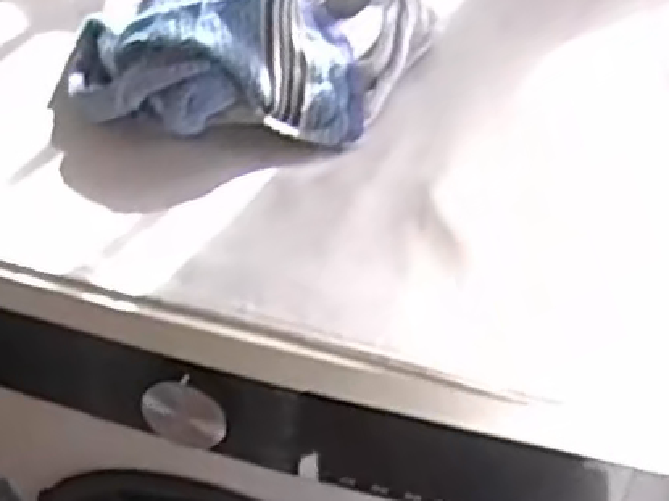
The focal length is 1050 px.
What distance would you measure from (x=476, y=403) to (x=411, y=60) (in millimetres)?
264

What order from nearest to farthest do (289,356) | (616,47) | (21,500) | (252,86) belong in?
(289,356) → (252,86) → (616,47) → (21,500)

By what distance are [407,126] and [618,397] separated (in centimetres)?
23.2

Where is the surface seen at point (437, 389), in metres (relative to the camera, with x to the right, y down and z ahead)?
(0.058, 0.078, 0.591)

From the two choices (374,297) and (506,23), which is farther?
(506,23)

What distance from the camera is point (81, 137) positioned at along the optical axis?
70.1cm

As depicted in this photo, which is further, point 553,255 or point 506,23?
point 506,23

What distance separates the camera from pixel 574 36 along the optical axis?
0.801 metres

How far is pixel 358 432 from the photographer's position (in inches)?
30.13

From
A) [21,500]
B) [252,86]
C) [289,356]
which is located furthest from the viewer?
[21,500]

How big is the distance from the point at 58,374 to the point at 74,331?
0.053 meters

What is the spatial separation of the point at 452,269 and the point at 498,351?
0.204ft

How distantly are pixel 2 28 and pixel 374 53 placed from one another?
10.81 inches

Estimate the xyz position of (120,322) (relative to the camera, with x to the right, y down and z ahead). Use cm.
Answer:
(-12.8, 4.3, 61.8)

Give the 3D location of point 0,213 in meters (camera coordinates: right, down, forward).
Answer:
(-0.211, -0.024, 0.650)

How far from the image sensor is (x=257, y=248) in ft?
2.106

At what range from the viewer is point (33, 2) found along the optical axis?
78.4 centimetres

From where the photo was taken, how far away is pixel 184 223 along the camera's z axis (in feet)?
2.128

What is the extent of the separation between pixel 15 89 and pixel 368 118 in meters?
0.247

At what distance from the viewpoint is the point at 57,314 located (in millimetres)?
630

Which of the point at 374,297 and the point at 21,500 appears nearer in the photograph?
the point at 374,297

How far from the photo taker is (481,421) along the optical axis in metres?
0.586

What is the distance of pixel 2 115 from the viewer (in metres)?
0.711
